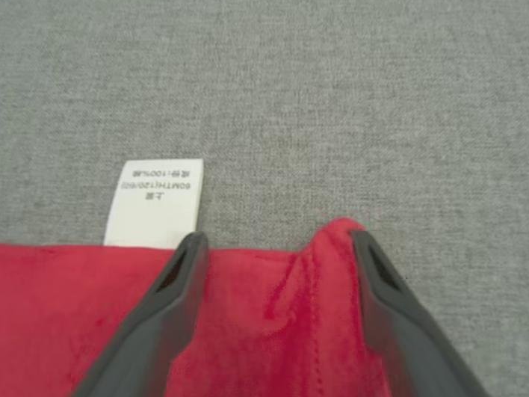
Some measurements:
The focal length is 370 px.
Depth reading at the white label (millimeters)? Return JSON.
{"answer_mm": 116}
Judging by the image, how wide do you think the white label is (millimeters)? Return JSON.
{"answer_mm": 28}
